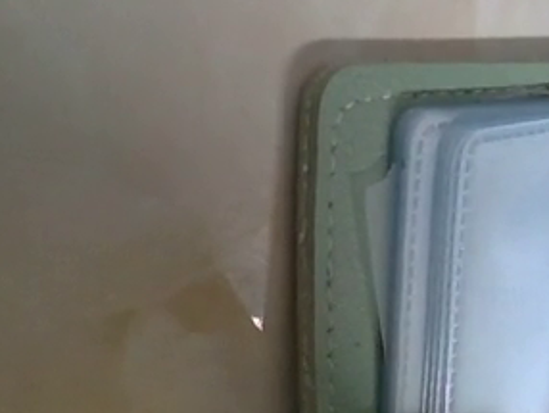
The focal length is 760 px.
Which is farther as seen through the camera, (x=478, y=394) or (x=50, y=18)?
(x=478, y=394)

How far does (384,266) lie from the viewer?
86 mm

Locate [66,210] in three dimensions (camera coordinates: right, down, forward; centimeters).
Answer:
(-1.8, 0.0, 6.9)

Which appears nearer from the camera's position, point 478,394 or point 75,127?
point 75,127

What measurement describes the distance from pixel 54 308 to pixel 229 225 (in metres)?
0.02

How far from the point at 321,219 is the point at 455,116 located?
20 mm

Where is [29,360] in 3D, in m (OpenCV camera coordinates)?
(-0.022, 0.014, 0.070)

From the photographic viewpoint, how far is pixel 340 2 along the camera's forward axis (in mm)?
81

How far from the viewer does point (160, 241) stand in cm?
7.5

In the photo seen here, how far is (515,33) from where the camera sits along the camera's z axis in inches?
3.85

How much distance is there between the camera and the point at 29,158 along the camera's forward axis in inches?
2.59

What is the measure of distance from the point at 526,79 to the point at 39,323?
0.07m

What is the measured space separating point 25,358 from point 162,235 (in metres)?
0.02

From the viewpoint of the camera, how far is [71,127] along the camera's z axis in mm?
67

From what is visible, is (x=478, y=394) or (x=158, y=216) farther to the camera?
(x=478, y=394)

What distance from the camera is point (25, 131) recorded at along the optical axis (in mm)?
65

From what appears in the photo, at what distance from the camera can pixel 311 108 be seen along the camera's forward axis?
0.262 feet

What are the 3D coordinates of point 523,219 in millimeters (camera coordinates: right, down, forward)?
(31, 2, 93)

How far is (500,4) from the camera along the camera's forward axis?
0.312 ft

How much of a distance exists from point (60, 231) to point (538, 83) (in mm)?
66
